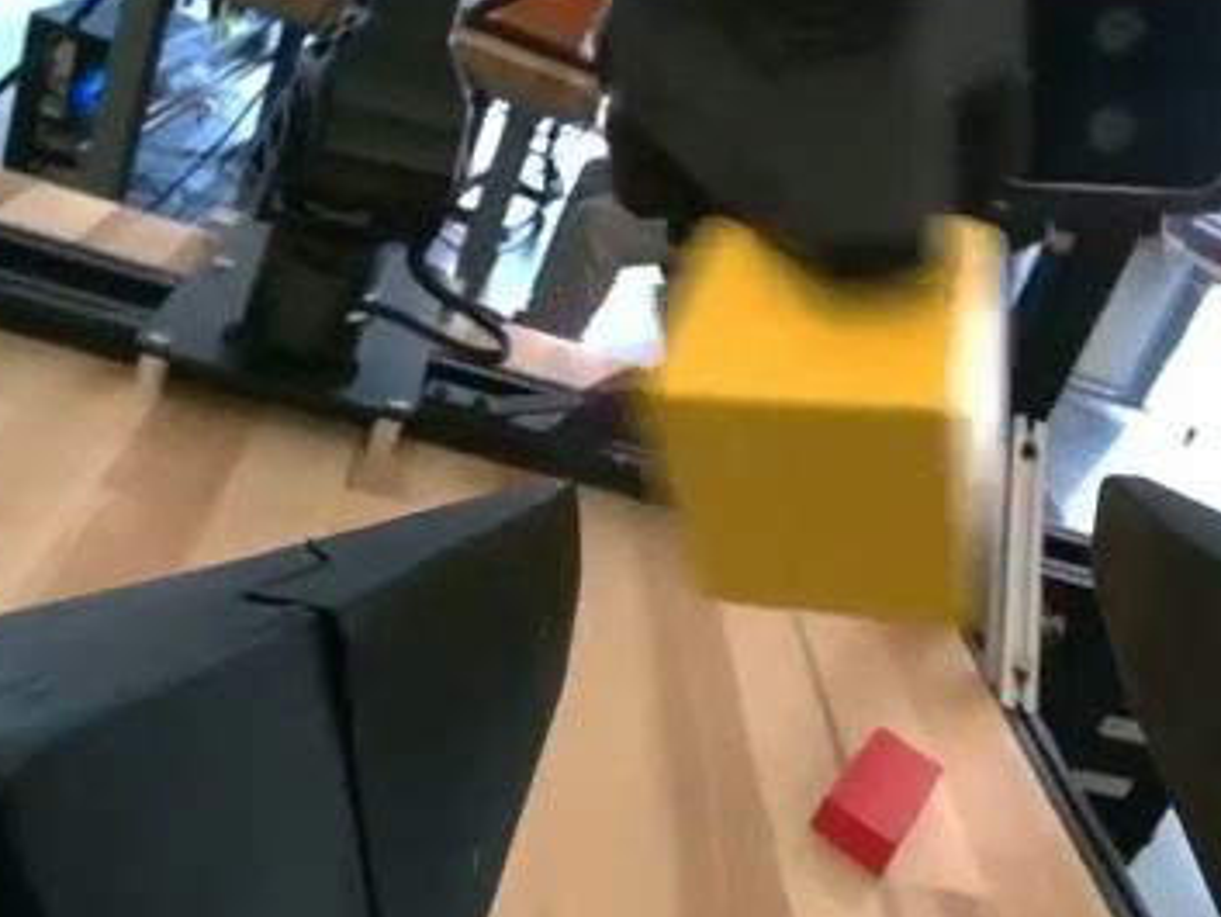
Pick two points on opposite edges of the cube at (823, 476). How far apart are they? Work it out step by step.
Physical size: about 3.3 cm
Edges: (823, 282), (823, 610)
Apparent size = 610 - 282 = 328 px
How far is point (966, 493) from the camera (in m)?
0.102
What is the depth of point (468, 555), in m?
0.082
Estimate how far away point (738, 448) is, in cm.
10.3
